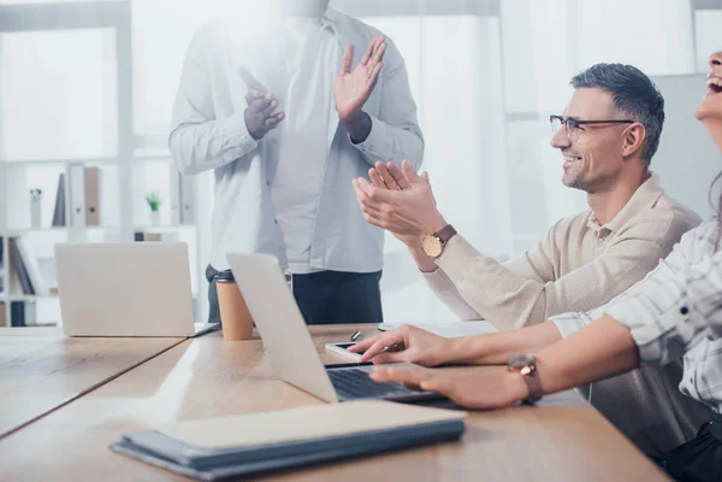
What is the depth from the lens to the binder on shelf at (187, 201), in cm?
447.5
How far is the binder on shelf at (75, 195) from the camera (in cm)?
443.8
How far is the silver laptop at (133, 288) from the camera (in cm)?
169.5
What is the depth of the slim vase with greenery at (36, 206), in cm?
452.3
